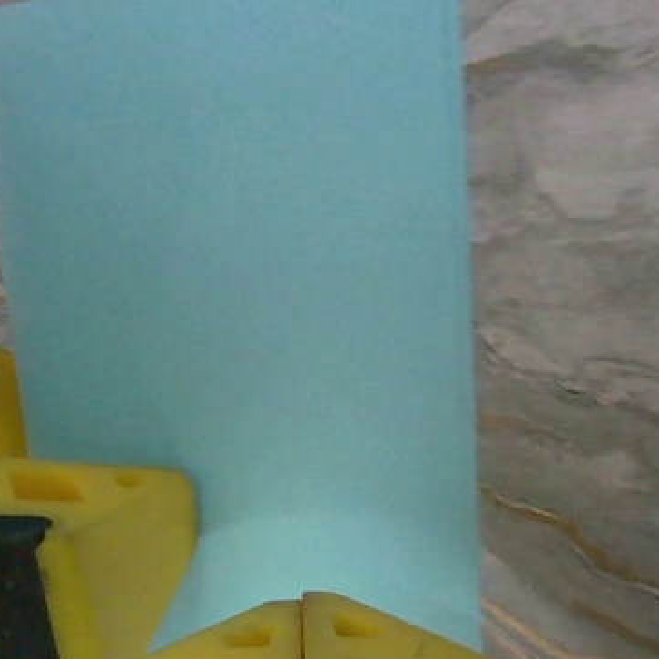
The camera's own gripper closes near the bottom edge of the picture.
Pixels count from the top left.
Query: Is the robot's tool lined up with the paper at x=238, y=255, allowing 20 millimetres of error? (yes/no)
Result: no
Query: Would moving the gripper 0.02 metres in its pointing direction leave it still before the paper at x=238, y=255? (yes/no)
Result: yes
